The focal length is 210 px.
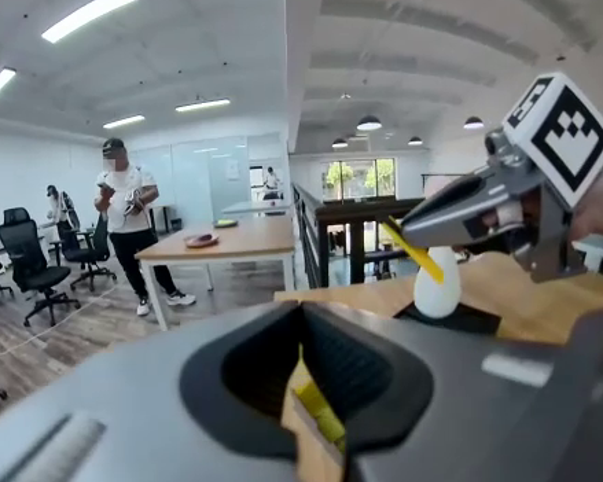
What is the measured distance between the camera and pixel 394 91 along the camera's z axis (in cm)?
433.5

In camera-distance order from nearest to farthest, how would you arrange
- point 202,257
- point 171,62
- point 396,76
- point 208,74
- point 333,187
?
point 202,257 < point 171,62 < point 208,74 < point 396,76 < point 333,187

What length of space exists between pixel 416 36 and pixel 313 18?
11.161 ft

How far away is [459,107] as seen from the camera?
463.2 cm

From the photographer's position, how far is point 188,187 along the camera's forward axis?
15.869ft

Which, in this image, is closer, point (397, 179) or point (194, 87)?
point (194, 87)

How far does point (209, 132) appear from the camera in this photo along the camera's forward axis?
14.671 feet

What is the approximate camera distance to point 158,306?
1.244 m

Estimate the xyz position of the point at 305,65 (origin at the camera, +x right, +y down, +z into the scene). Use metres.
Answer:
(0.048, -1.533, 1.407)

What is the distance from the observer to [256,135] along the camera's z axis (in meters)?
4.606

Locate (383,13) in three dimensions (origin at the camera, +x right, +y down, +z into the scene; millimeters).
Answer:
(1322, -3341, 1829)

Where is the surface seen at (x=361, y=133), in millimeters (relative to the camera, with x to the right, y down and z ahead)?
(1946, -3304, 5773)

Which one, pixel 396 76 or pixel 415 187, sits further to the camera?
pixel 415 187

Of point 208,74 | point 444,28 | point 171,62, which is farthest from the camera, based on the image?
point 208,74

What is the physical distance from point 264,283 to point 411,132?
6550 millimetres

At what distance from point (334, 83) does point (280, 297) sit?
207.31 inches

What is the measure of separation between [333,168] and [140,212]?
18.329ft

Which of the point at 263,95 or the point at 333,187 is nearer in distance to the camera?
the point at 263,95

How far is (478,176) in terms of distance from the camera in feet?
0.518

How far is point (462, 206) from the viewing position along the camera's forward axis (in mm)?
144

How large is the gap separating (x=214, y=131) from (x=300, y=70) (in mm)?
3893

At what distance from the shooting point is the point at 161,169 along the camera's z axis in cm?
464.1

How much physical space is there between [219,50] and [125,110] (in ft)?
11.544
